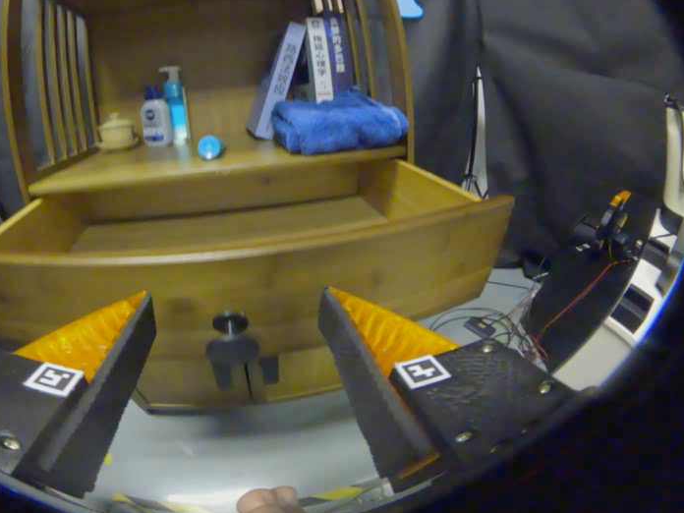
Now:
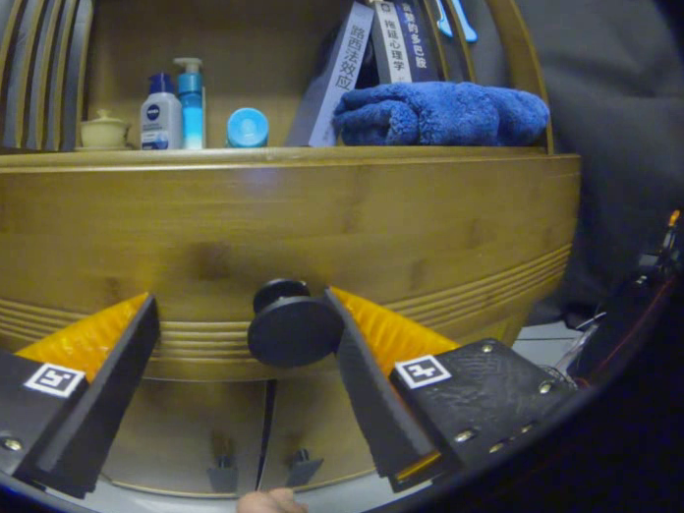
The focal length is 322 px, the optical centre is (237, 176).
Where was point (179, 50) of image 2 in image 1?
[161, 55]
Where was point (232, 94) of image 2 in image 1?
[206, 89]
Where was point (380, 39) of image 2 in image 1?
[309, 52]
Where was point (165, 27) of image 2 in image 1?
[148, 37]
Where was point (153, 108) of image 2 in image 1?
[149, 112]
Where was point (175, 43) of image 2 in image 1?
[157, 48]
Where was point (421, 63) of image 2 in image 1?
[340, 68]
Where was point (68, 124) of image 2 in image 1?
[88, 125]
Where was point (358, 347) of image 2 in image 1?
on the gripper
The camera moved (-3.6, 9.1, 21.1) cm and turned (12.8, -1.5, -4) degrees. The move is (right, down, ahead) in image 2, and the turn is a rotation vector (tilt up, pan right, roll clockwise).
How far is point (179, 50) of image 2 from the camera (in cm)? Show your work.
Same point in image 1: (161, 55)
Lens distortion: too large to triangulate
Estimated depth ≈ 52.7 cm
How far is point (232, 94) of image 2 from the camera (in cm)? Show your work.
Same point in image 1: (206, 89)
Lens distortion: too large to triangulate
Estimated depth ≈ 53.5 cm
